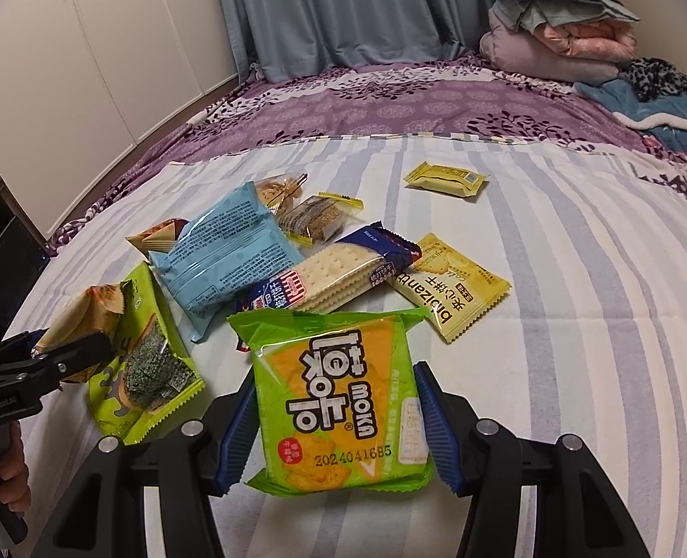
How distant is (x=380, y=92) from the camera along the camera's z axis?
80.0cm

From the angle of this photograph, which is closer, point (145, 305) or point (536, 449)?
point (536, 449)

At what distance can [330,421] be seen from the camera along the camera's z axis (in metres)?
0.095

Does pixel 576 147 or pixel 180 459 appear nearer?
pixel 180 459

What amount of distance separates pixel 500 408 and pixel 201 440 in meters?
0.135

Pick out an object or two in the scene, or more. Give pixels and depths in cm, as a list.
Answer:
- green moka cracker pack [341,404]: 9.8 cm

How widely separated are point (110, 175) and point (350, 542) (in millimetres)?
1028

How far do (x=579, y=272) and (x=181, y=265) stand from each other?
0.285 meters

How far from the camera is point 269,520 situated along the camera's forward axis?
11.1 centimetres

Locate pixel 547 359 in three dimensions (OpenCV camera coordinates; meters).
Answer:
(0.116, 0.044, 0.139)

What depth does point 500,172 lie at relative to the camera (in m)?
0.298

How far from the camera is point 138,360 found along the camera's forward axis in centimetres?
15.0

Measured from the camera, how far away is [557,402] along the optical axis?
121 mm

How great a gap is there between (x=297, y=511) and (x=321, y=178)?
332 millimetres

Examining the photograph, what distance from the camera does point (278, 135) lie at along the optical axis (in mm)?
702

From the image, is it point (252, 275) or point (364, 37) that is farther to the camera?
point (364, 37)

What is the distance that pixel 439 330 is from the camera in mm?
170

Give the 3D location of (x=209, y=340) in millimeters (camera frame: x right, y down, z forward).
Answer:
(-96, 44, 200)
